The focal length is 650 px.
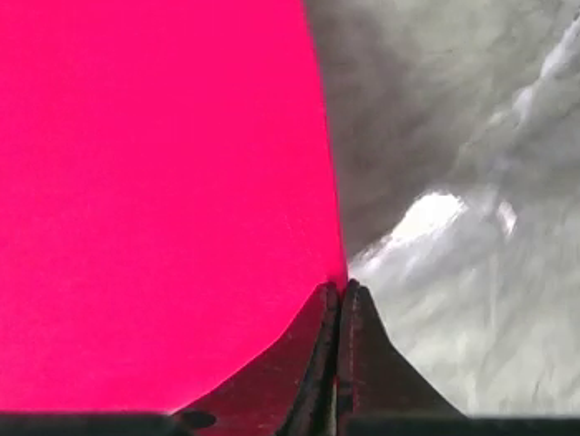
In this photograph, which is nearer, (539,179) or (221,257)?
(539,179)

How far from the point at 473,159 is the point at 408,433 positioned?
141mm

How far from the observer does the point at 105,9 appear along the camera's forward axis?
0.173 m

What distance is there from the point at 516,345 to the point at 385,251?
0.048 metres

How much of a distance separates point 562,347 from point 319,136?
0.302 feet

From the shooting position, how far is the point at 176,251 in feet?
0.643

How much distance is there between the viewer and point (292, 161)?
0.176 metres

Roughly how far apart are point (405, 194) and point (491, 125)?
30 millimetres

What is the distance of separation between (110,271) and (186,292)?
25 mm

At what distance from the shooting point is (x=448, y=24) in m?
0.153

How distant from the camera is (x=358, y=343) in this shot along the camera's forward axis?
0.103 metres

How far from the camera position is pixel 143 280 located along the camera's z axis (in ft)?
0.667

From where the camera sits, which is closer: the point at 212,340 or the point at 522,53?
the point at 522,53

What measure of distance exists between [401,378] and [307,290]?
0.331ft

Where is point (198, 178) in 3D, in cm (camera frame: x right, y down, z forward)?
(-2.5, -1.1, 18.5)

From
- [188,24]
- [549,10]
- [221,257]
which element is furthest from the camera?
[221,257]

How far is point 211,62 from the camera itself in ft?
0.561

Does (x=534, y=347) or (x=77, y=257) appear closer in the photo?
(x=534, y=347)

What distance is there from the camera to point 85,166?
193 millimetres

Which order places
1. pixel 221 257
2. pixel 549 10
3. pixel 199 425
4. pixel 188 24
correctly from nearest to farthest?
pixel 199 425 → pixel 549 10 → pixel 188 24 → pixel 221 257

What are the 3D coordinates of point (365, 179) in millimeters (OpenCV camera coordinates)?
(21, -10, 177)

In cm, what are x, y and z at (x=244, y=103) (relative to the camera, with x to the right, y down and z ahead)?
(-1.2, -3.0, 17.3)

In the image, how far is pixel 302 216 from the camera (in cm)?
18.2
